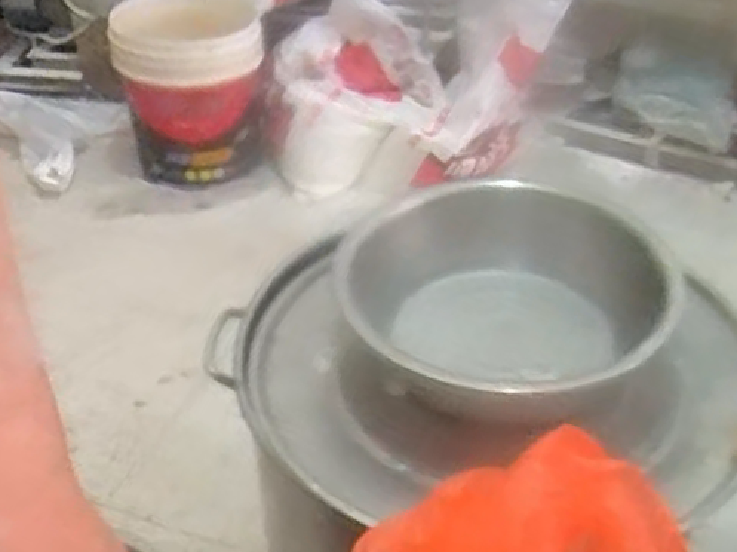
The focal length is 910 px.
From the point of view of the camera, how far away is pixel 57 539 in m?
0.302

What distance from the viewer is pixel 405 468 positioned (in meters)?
0.790

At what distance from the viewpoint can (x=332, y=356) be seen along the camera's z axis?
0.895 m

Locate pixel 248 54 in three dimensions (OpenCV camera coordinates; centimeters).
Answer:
(-21.6, -40.4, 167.7)

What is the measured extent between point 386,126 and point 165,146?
423mm

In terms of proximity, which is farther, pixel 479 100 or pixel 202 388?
pixel 479 100

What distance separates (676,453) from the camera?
77.5 centimetres

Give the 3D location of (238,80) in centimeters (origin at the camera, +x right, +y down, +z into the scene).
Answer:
(-23.4, -35.4, 167.3)

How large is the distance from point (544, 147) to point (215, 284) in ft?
2.586

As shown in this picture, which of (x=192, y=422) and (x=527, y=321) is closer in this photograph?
(x=527, y=321)

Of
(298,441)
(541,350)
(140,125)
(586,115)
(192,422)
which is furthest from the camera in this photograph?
(586,115)

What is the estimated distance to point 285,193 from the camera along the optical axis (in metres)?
1.854

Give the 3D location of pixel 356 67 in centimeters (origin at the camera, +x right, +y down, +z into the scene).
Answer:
(-2.4, -44.1, 192.6)

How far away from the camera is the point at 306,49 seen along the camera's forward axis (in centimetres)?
191.9

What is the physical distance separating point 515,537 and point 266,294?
47.4 cm

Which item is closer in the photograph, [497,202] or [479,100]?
[497,202]

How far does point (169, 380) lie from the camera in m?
1.489

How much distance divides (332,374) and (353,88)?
1.168m

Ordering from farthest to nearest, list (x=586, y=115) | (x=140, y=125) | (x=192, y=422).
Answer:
(x=586, y=115) → (x=140, y=125) → (x=192, y=422)

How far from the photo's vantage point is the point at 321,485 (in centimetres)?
77.0

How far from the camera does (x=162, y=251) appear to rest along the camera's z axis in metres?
1.754

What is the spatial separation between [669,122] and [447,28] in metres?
0.538

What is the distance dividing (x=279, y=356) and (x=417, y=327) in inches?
5.89
